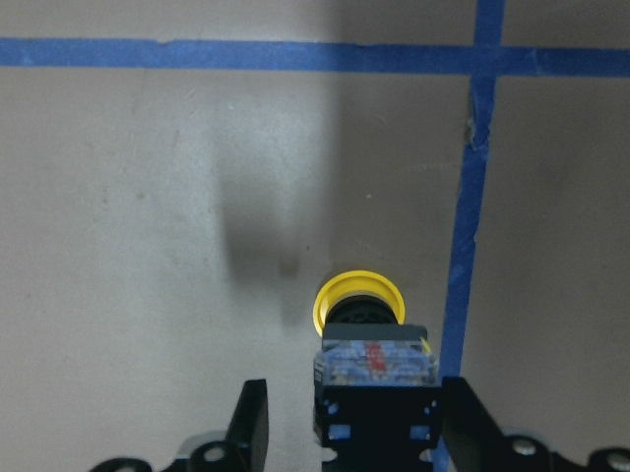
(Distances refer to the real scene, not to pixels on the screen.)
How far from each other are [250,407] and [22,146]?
0.444ft

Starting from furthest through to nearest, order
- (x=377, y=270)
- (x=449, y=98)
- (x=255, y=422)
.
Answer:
(x=377, y=270)
(x=449, y=98)
(x=255, y=422)

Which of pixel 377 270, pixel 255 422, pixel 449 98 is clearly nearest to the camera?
pixel 255 422

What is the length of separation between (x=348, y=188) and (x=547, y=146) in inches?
3.11

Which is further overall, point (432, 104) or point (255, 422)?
point (432, 104)

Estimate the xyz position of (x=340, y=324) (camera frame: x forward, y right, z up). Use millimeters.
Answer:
(155, 8, -30)

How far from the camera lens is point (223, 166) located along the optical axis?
0.180 meters

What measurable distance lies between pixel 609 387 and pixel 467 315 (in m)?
0.080

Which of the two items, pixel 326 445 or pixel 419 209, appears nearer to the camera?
pixel 326 445

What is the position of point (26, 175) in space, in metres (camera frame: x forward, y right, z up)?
(0.181, -0.116, 0.025)

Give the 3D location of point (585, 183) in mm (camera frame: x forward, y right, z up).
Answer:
(182, 107, 22)

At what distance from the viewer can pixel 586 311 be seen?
200 mm

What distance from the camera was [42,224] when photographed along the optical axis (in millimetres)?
187

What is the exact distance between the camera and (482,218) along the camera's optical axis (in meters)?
0.187

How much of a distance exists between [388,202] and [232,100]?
0.072 metres

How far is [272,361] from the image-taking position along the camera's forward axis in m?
0.207

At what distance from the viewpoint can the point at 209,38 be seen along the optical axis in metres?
0.166

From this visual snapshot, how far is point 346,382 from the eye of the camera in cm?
12.5

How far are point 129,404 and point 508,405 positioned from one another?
17.8 cm

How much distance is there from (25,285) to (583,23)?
0.244m

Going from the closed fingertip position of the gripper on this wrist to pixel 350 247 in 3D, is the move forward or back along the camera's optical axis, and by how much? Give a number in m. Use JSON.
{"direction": "forward", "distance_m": 0.030}

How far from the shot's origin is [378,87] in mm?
171

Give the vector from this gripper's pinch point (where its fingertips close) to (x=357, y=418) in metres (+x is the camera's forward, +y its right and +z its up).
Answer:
(-0.035, -0.001, 0.008)

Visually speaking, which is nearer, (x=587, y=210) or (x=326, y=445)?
(x=326, y=445)

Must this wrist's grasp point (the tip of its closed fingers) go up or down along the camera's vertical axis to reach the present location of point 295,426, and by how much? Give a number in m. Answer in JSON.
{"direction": "down", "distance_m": 0.032}

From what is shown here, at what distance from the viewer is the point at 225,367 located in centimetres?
20.8

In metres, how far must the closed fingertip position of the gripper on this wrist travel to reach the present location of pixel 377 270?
0.056
